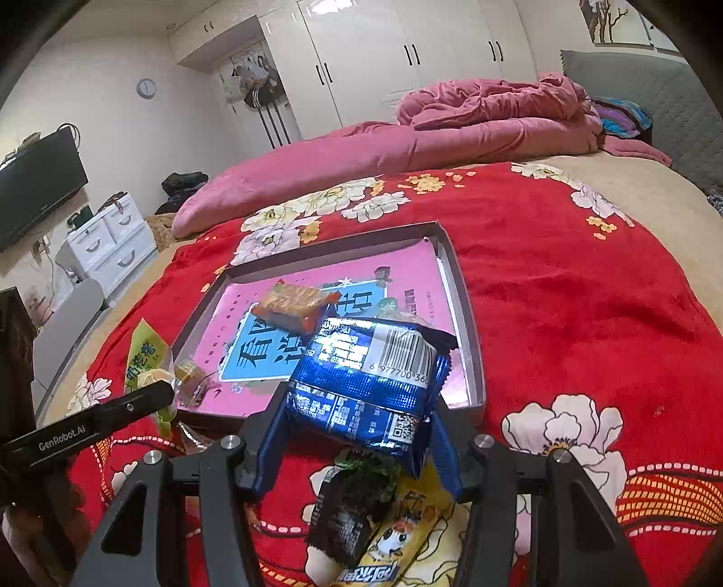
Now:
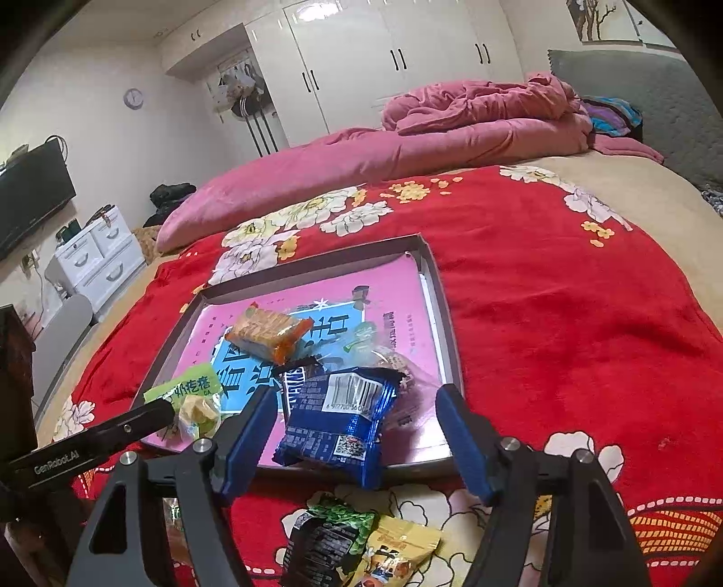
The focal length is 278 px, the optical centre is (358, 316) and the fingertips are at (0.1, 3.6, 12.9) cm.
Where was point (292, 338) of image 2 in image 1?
[321, 310]
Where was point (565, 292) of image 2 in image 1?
[569, 276]
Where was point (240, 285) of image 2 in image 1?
[263, 265]
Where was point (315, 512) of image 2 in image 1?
[344, 466]
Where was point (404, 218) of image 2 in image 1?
[421, 208]
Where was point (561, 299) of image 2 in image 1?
[564, 282]
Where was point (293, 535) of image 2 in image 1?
[323, 489]
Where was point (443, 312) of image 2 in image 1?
[461, 290]
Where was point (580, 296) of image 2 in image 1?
[582, 280]
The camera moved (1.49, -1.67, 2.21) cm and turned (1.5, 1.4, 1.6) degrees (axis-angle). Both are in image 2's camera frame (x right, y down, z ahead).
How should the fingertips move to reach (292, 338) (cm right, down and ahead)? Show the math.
Match in image 1: (321, 310)
Lens distortion: too large to triangulate
Depth by eye ≈ 22.4 cm
Right of the camera ≈ -5.5 cm
Down from the camera ≈ 1.9 cm
From the fingertips = (right, down, depth) − fingertips = (-5.5, 1.9, 22.4) − (0.1, 3.6, 12.9) = (-5.6, -1.7, 9.5) cm
Between the fingers? no
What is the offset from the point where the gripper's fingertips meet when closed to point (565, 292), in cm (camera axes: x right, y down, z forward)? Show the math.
Match in image 1: (569, 276)
Lens distortion: too large to triangulate
Depth by eye ≈ 18.0 cm
Right of the camera ≈ 16.9 cm
Down from the camera ≈ -1.9 cm
From the fingertips = (right, down, depth) − fingertips = (16.9, -1.9, 18.0) − (0.1, 3.6, 12.9) = (16.8, -5.5, 5.1) cm
Between the fingers? no
